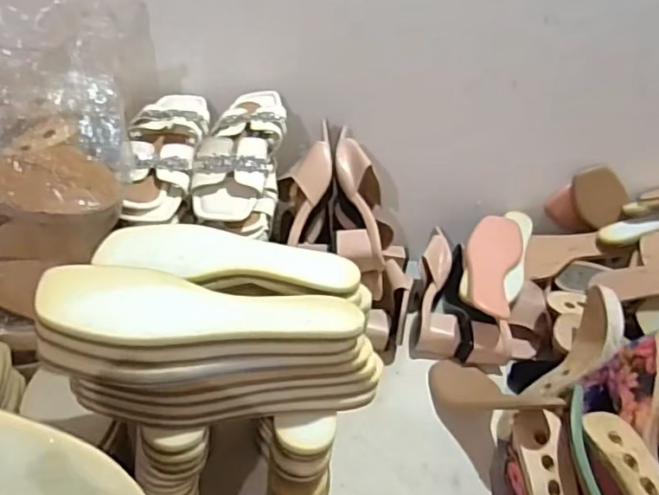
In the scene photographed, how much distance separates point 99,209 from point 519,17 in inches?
25.53

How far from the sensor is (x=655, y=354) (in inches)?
28.53

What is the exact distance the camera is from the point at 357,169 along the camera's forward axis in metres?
0.821

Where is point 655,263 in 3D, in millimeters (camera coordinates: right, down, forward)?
(491, 24, 901)

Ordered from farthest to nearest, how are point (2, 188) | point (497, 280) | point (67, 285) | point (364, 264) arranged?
point (497, 280) > point (364, 264) > point (2, 188) > point (67, 285)

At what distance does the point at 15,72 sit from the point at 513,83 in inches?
27.07

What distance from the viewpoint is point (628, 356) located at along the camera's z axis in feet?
2.445

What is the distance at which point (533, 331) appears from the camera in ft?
2.987

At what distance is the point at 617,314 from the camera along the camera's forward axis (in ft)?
2.441

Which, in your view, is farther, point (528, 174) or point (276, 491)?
point (528, 174)

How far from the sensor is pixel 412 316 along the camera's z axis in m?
0.933

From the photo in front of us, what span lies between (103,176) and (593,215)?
0.773 metres

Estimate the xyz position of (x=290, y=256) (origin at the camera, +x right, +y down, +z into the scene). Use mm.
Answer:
(-38, 9, 580)

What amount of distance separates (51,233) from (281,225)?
0.318m

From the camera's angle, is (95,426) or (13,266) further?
(13,266)

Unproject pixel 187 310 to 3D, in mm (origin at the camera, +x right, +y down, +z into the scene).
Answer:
(-108, 48, 455)

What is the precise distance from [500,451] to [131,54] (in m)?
0.717

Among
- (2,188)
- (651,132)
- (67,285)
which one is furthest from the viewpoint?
(651,132)

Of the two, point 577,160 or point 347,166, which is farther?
point 577,160

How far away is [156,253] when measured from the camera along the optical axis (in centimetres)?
56.1

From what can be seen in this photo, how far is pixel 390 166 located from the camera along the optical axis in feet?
3.288

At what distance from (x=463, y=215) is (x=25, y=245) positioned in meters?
0.674

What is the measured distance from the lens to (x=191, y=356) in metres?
0.438
